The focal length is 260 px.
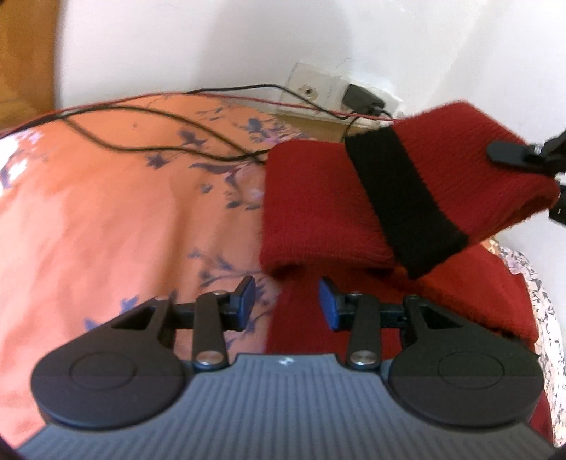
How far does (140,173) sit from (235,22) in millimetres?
231

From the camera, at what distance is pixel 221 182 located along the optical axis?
0.805ft

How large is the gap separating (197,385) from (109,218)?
17.1cm

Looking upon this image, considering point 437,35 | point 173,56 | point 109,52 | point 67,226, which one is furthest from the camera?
point 437,35

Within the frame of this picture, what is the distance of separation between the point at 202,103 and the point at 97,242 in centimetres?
22.2

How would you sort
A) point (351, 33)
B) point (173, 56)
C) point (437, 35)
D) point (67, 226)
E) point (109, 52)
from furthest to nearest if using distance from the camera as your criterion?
point (437, 35) → point (351, 33) → point (173, 56) → point (109, 52) → point (67, 226)

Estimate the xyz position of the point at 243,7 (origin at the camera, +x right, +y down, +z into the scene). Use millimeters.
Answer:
(-56, -271, 253)

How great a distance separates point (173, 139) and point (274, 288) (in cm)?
18.4

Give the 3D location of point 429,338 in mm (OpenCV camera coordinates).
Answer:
(41, 34, 63)

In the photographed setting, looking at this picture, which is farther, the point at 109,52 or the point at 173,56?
the point at 173,56

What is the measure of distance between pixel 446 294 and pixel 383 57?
1.422 feet

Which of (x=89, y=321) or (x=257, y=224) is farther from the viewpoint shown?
(x=257, y=224)

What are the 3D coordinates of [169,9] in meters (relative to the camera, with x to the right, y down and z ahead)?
(-0.138, -0.246, 0.210)

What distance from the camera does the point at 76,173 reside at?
6.88 inches

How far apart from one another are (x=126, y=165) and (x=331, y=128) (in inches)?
14.43

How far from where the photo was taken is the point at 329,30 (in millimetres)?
331

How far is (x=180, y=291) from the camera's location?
6.26 inches

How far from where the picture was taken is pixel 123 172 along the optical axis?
0.200m

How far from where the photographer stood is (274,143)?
320 mm

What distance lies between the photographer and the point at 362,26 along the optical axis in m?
0.342

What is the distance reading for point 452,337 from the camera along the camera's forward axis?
0.199 feet

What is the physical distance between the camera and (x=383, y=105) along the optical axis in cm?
41.1
